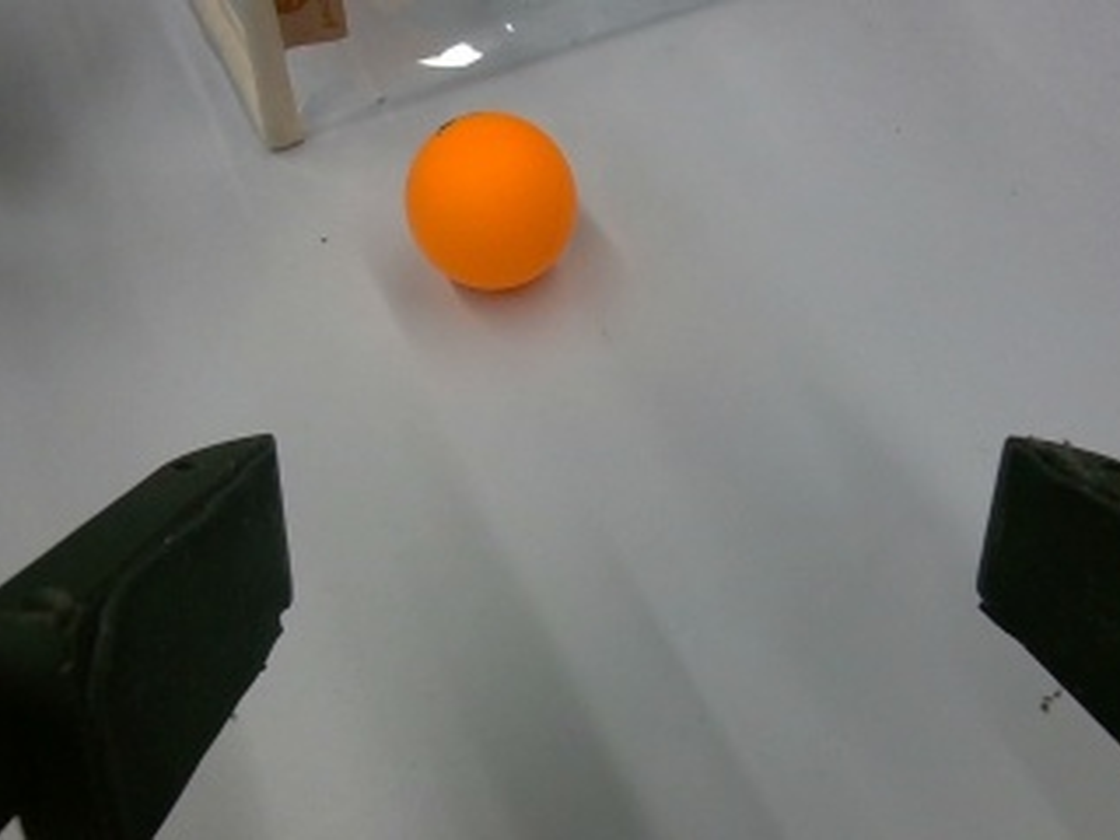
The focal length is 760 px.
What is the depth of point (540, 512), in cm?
16.5
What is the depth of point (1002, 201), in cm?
20.8
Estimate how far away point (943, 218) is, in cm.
20.5
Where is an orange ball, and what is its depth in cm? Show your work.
Pixel: (491, 183)
Endpoints: (491, 113), (491, 288)
Span in the image = 288 − 113 = 175 px
Real span ≈ 3.8 cm
Depth = focal length × real span / span in the image = 760 × 3.8 / 175 = 16.5 cm
